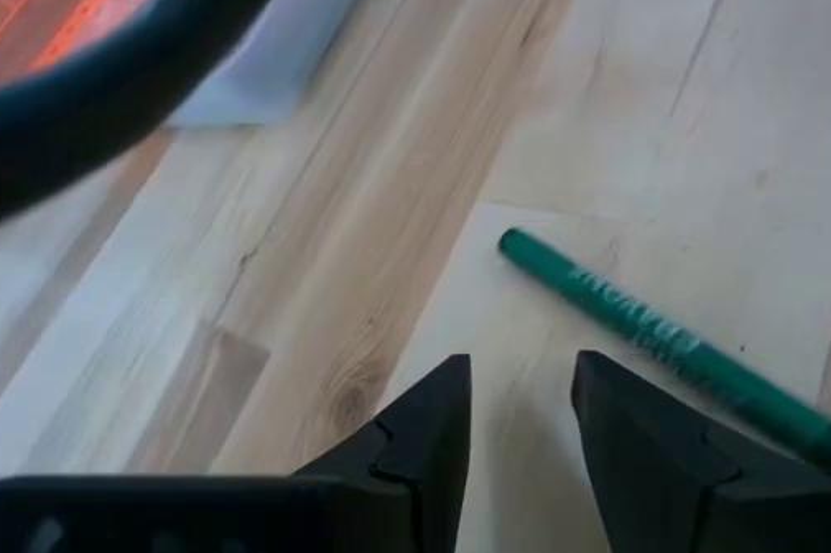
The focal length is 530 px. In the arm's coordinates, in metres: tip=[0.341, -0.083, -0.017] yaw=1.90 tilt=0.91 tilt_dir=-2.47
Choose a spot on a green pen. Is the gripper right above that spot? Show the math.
Green pen: pixel (673, 351)
Going straight down, the gripper lands at: (535, 385)
Gap right in the image ~ 0.029 m
Gap up in the image ~ 0.002 m
Image right, in the arm's axes = (cos(yaw), sin(yaw)) = (cos(1.90), sin(1.90)) = (-0.323, 0.946)
Image up, in the arm's axes = (-sin(yaw), cos(yaw)) = (-0.946, -0.323)
Move = gap right * image right + gap up * image up = 0.029 * (-0.323, 0.946) + 0.002 * (-0.946, -0.323) = (-0.011, 0.027) m
New position = tip + move = (0.341, -0.083) + (-0.011, 0.027) = (0.330, -0.056) m
Distance to move = sqrt((-0.011)**2 + 0.027**2) = 0.029 m
Lined up (within 0.02 m)? 0.029 >= 0.02, so no
